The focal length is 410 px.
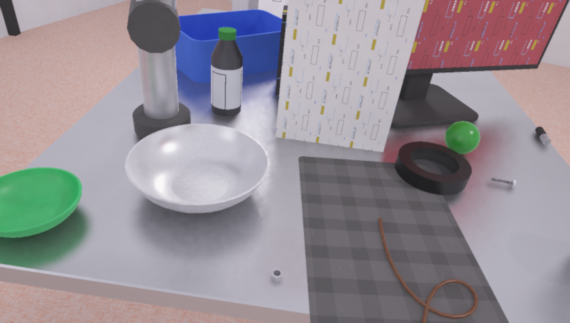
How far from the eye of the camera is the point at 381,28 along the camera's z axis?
1.908ft

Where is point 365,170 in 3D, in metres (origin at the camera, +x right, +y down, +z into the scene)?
(0.129, 0.014, 0.645)

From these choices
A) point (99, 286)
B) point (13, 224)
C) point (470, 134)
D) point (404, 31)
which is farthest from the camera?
point (470, 134)

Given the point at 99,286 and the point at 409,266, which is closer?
the point at 99,286

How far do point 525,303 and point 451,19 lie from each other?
0.53 m

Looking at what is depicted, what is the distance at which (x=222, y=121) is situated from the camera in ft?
2.40

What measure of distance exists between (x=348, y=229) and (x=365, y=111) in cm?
21.7

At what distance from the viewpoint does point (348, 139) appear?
0.69 meters

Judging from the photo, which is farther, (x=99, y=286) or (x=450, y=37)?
(x=450, y=37)

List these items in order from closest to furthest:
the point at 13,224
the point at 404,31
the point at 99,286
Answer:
the point at 99,286 → the point at 13,224 → the point at 404,31

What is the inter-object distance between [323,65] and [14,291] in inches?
43.77

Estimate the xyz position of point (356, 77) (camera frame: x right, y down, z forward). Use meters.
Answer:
(0.110, -0.129, 0.626)

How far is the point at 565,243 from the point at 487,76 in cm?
62.2

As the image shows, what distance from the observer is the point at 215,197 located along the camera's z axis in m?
0.55

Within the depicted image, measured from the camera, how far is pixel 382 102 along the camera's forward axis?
0.64 metres

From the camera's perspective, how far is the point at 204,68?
2.749 feet

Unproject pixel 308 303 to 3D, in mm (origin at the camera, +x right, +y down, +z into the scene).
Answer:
(25, 150, 431)

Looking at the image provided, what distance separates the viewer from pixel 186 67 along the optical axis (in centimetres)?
86.5

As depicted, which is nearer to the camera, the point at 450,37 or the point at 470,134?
the point at 470,134

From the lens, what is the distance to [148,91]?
0.62m

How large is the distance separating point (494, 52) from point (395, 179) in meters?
0.42

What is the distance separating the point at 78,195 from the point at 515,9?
839 millimetres

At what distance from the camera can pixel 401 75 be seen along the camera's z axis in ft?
2.02
